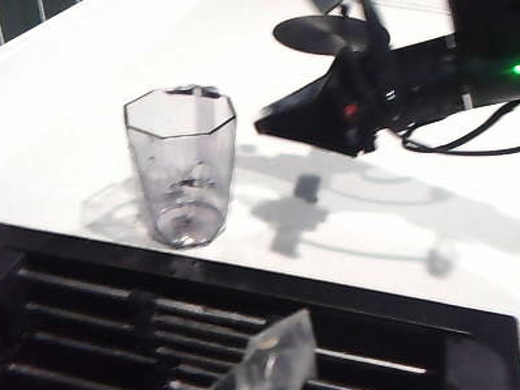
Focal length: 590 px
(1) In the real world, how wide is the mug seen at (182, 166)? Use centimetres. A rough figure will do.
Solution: 7 cm
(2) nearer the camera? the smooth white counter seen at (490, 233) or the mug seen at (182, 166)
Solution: the mug
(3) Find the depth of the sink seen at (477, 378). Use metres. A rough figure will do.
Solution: 0.36 m
